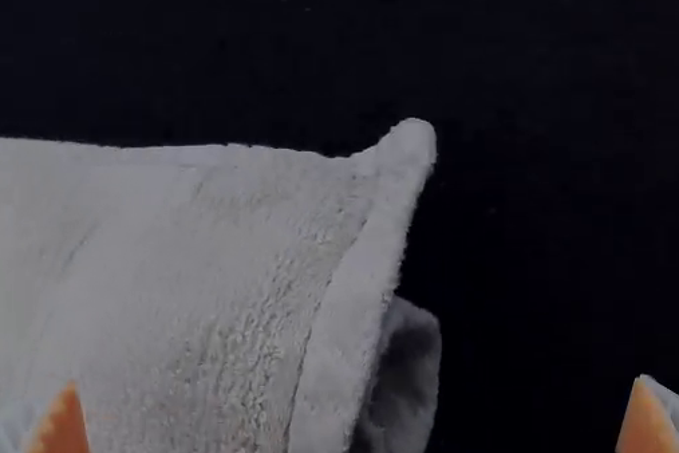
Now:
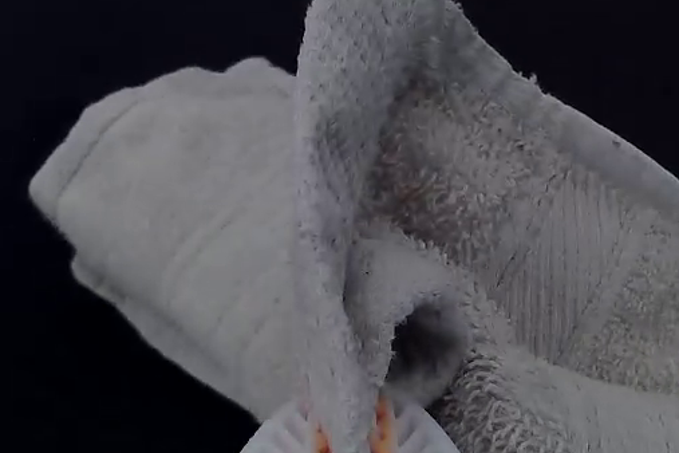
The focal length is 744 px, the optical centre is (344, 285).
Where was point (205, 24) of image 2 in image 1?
out of view
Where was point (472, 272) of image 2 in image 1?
out of view
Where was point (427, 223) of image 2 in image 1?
out of view
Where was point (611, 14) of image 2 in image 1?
out of view
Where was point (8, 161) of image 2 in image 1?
out of view
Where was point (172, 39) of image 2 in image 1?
out of view
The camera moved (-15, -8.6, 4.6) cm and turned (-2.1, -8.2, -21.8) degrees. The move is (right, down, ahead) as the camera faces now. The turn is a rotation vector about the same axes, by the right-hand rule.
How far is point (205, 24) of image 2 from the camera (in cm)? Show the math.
Same point in image 1: out of view, so can't triangulate
Estimated depth ≈ 30.3 cm
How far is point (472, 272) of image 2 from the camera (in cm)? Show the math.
Same point in image 1: out of view, so can't triangulate
Estimated depth ≈ 19.2 cm
